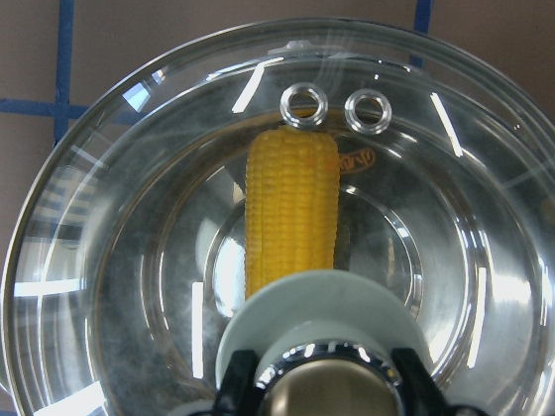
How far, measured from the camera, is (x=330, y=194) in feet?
0.760

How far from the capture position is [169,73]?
0.187 metres

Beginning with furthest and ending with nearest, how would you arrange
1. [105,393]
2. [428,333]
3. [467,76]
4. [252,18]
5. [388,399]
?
[252,18] > [428,333] > [105,393] > [467,76] > [388,399]

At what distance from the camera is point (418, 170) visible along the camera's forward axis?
0.241 m

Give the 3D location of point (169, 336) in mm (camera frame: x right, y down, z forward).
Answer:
(-61, 73, 264)

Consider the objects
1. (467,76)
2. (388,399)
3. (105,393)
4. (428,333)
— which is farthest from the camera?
(428,333)

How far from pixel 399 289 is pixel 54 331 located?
0.190m

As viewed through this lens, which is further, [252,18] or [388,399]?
[252,18]

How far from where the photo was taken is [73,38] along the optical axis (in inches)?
12.49

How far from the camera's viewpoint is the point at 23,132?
12.96 inches

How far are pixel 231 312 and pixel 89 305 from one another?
6.7 centimetres

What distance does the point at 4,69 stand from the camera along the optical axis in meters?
0.324

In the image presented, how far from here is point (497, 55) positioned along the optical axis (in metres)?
0.299

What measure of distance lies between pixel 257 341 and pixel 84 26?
265mm

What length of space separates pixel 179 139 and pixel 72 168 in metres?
0.045

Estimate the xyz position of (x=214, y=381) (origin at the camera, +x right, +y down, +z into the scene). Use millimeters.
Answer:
(-36, 101, 268)

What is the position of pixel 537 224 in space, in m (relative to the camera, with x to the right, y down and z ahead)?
(0.116, 0.007, 0.201)

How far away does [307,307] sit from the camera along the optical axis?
0.155m

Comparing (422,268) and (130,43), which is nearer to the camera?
(422,268)

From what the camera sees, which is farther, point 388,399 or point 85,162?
point 85,162

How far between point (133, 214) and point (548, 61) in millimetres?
279

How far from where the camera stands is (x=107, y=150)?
0.192 meters

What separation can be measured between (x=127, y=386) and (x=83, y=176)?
0.104m
